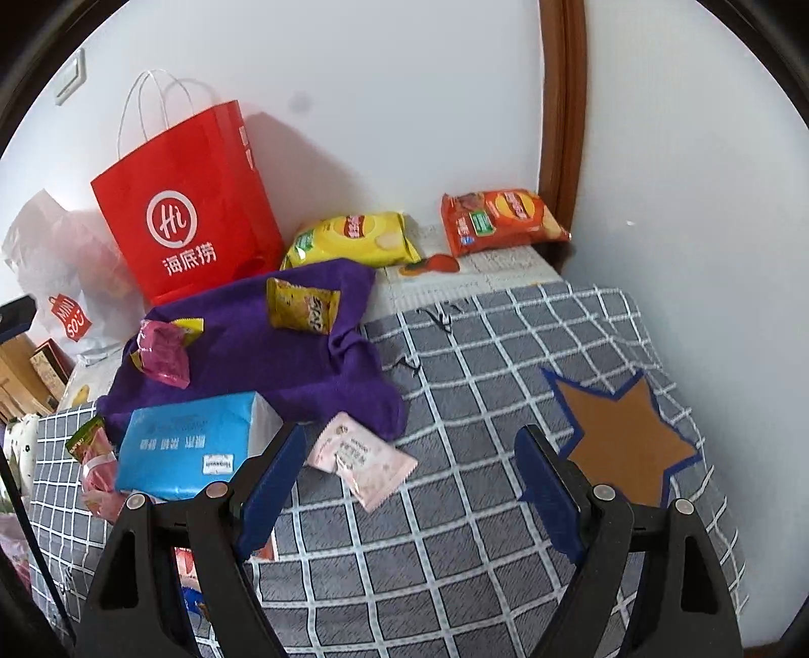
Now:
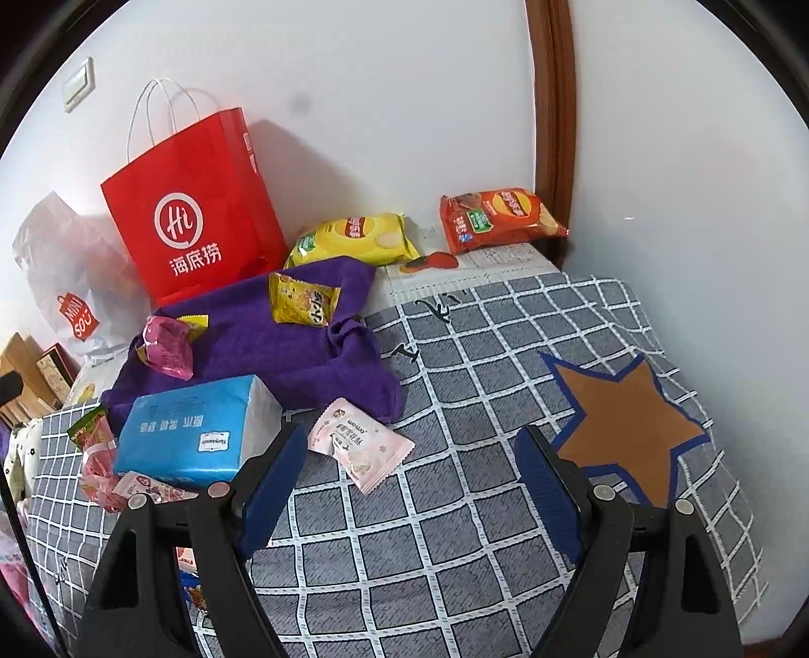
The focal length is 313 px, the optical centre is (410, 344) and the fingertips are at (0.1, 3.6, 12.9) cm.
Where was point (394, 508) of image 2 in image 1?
[398, 525]
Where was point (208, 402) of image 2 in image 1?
[210, 421]
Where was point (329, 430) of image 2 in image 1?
[333, 448]
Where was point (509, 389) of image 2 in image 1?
[510, 407]
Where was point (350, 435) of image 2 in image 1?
[354, 454]
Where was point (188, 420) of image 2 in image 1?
[190, 440]
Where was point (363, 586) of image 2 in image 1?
[370, 600]
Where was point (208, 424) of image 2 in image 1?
[210, 446]
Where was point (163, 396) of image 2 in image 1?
[161, 411]
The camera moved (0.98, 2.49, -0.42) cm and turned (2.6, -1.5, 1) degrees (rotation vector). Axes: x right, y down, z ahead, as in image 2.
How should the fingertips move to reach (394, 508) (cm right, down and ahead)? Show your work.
Match in image 1: (398, 525)
Lens distortion: too large to triangulate
Depth by eye ≈ 19.2 cm
Right of the camera ≈ -1.1 cm
Down from the camera ≈ 11.1 cm
From the fingertips = (right, down, depth) − fingertips = (-1.1, 11.1, 19.2) − (0.1, 3.6, 12.9) = (-1.2, 7.5, 6.3) cm
Is that point where the fingertips would close? no
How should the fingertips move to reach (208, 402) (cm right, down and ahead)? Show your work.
Match in image 1: (210, 421)
Lens distortion: too large to triangulate
Depth by eye ≈ 19.9 cm
Right of the camera ≈ -15.4 cm
Down from the camera ≈ 4.4 cm
From the fingertips = (right, down, depth) − fingertips = (-15.4, 4.4, 19.9) − (0.1, 3.6, 12.9) = (-15.5, 0.8, 7.0) cm
Is that point where the fingertips would close? no
